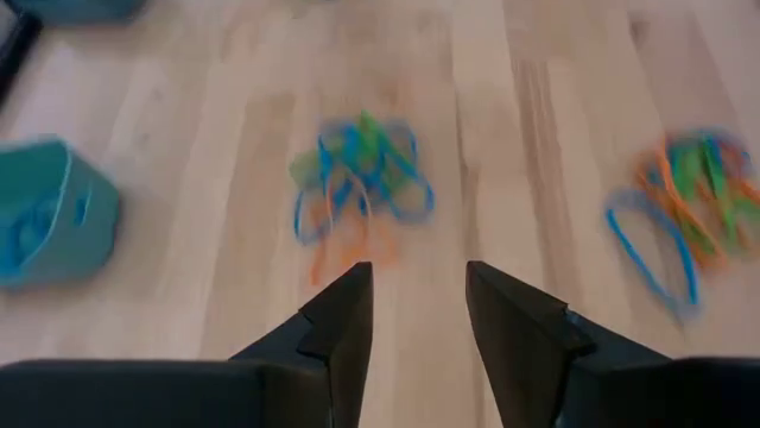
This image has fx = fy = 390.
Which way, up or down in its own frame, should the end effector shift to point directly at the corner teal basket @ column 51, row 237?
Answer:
down
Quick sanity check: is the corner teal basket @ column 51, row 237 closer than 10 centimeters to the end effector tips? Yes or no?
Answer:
no
